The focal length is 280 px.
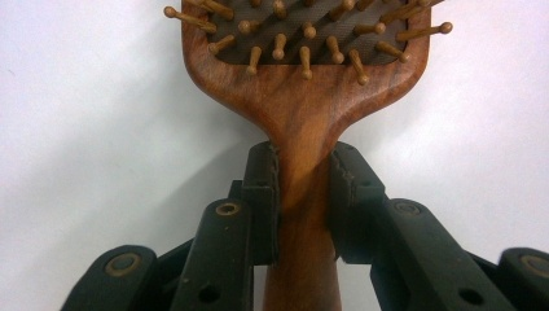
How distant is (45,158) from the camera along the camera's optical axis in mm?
127

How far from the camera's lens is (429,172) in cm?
12.7

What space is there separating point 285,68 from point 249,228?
0.173ft

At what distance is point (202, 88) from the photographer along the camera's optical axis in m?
0.091

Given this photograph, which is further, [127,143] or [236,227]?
[127,143]

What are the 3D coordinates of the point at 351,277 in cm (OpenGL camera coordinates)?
(3.5, -5.5, -12.5)

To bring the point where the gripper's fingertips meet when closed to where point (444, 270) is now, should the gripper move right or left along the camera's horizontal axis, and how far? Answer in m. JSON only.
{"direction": "right", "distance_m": 0.021}

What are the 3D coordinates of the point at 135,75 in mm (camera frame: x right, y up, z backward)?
(-64, 37, -130)

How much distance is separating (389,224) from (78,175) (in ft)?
0.431

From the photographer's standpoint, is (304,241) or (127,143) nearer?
(304,241)

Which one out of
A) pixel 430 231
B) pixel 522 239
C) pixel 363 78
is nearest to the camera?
pixel 430 231

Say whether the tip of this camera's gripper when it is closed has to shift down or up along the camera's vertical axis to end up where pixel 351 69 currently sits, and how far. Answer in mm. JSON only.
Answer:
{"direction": "up", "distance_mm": 34}

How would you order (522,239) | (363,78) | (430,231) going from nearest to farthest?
1. (430,231)
2. (363,78)
3. (522,239)

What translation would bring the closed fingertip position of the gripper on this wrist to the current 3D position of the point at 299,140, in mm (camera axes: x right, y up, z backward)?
(-2, 11, 23)

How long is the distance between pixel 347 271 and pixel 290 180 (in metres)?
0.063

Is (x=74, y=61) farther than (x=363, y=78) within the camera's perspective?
Yes

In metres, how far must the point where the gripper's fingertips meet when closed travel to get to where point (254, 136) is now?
0.029

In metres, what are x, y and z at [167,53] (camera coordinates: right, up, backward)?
(-0.049, 0.047, -0.130)

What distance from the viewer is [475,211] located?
12.7cm

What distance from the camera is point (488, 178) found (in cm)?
12.7

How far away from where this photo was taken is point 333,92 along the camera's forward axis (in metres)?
0.089

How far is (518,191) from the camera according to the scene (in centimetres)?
12.7

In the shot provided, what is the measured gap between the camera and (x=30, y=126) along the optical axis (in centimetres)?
12.8

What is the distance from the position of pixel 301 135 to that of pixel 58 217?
11.7 cm

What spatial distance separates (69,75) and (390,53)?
5.44 inches

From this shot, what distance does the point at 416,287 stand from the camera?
5.2cm

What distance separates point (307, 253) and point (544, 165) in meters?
0.124
